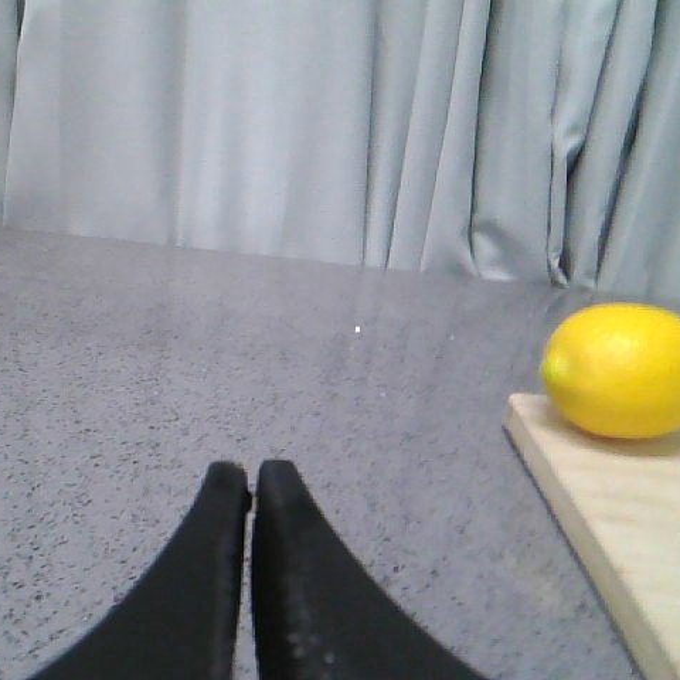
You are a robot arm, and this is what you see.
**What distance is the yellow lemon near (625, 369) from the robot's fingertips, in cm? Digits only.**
26.5

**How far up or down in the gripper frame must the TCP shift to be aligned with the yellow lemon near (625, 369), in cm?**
6.5 down

